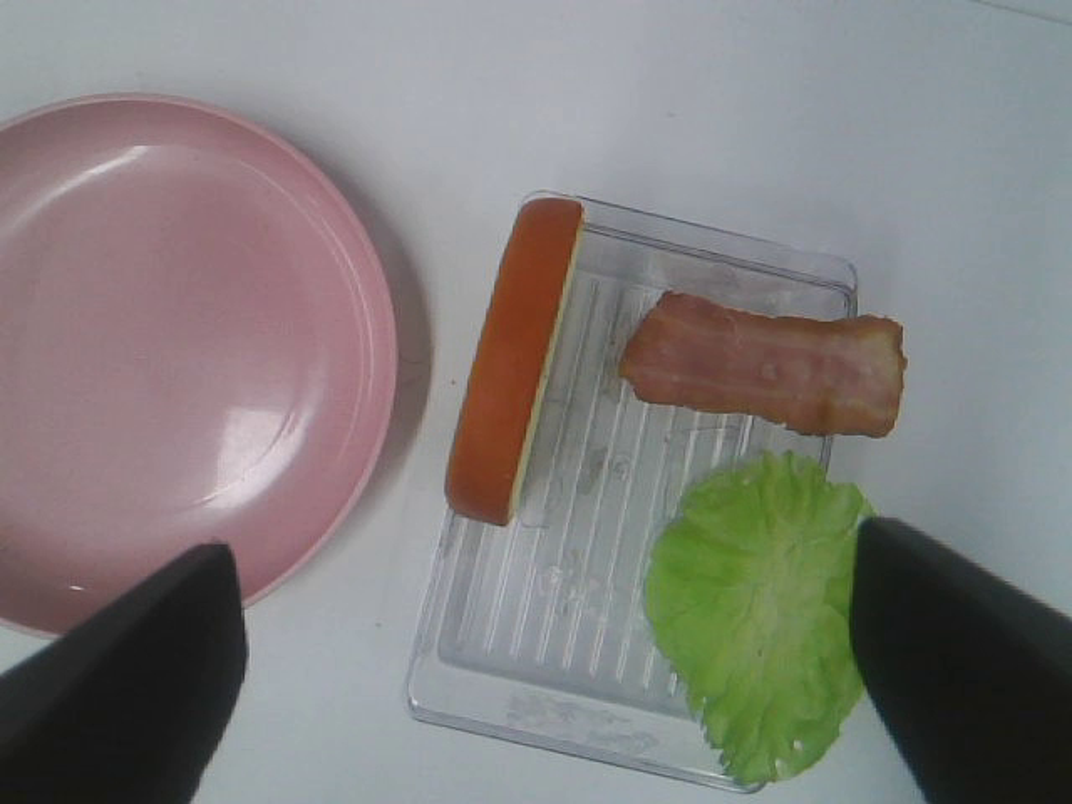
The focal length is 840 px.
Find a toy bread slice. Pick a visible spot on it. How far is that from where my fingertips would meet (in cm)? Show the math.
Where the fingertips would meet: at (537, 590), depth ≈ 12.0 cm
Toy bread slice: at (511, 360), depth ≈ 22.0 cm
Ahead = object depth - fingertip depth = 22.0 - 12.0 = 10.0 cm
Right of the fingertips ≈ -0.7 cm
Down from the fingertips ≈ -3.4 cm
Total distance = √(ahead² + right² + down²) = √(10.0² + (-0.7)² + (-3.4)²) = 10.6 cm
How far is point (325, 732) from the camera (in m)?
0.339
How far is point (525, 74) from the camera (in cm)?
36.9
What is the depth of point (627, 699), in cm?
34.5
